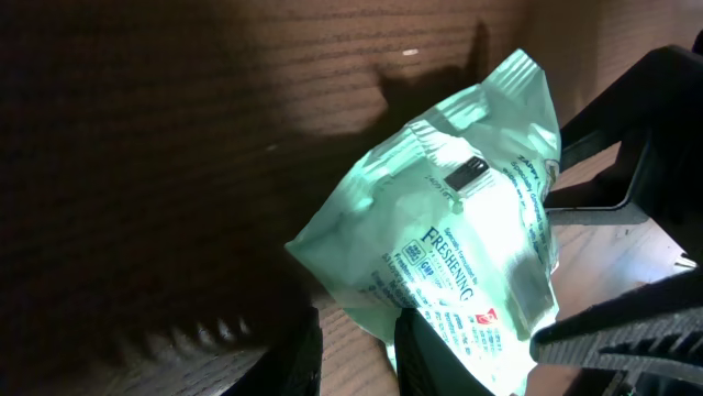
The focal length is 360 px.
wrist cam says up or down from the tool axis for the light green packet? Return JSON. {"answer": "up"}
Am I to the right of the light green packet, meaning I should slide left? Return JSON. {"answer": false}
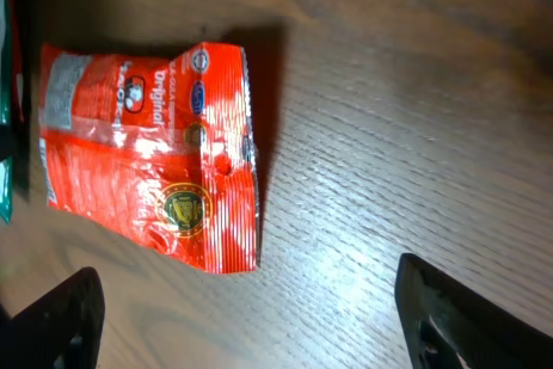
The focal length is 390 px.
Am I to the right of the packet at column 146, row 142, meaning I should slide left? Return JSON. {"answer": true}
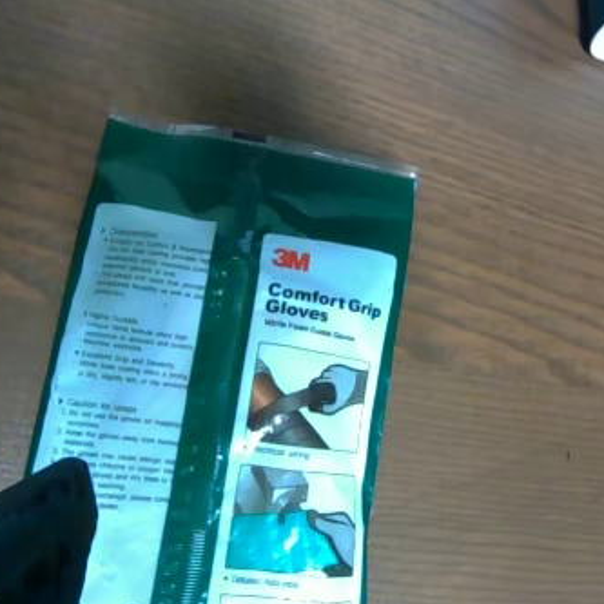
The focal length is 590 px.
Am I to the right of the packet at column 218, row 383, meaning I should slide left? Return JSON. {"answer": true}
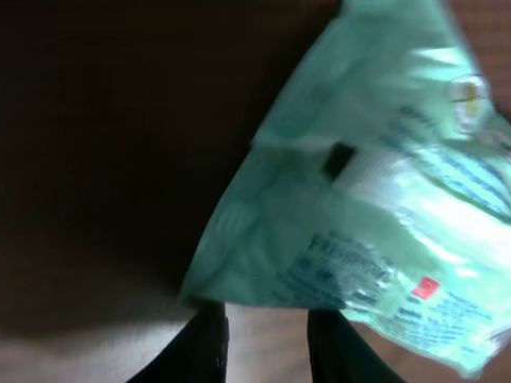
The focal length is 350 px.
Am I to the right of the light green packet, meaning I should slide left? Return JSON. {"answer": false}
